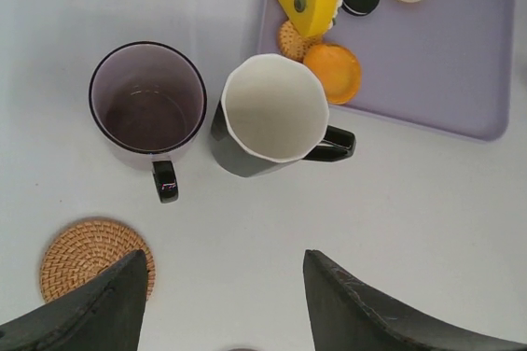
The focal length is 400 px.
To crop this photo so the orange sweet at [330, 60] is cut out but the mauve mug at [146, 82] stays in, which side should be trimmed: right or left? right
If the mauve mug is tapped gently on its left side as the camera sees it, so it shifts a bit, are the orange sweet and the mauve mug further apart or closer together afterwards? closer together
